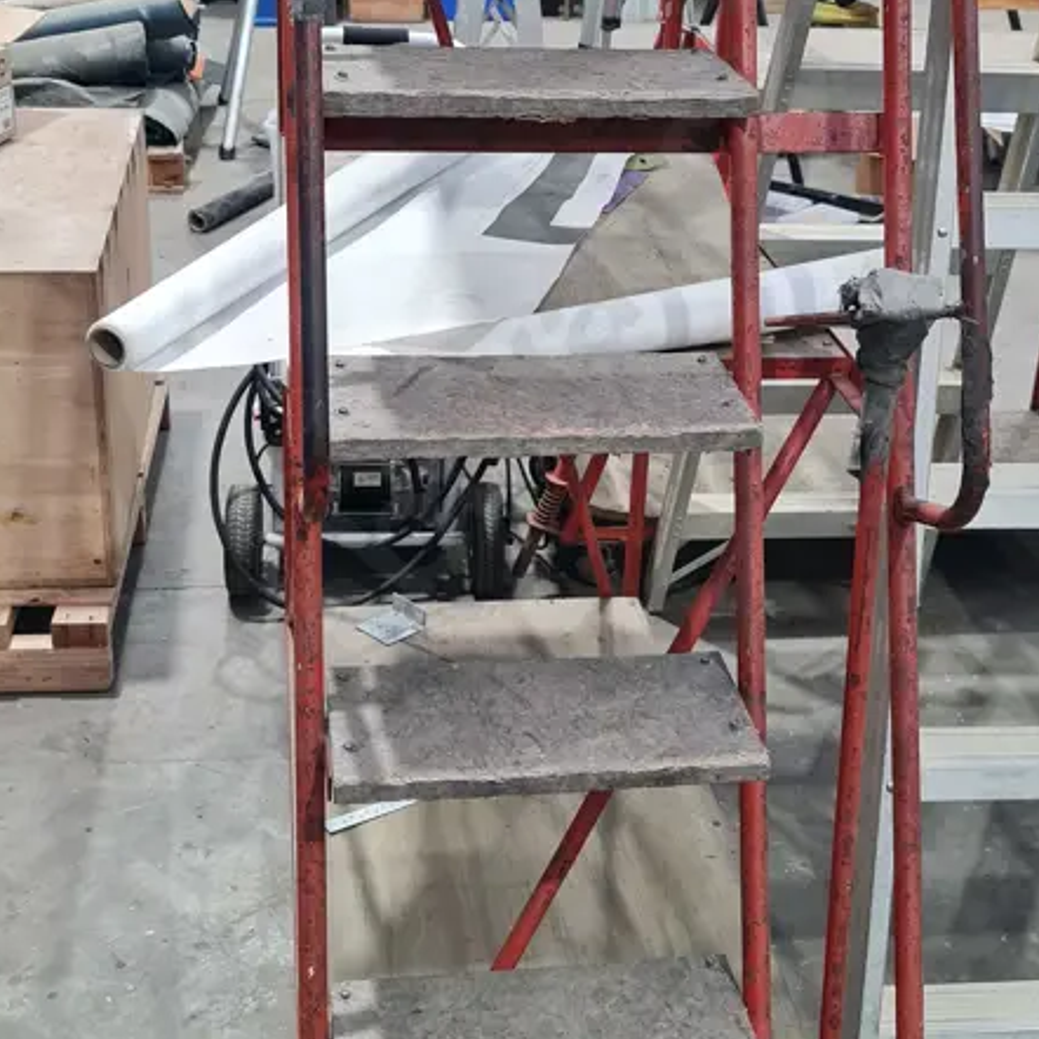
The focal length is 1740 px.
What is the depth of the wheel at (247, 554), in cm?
313.8
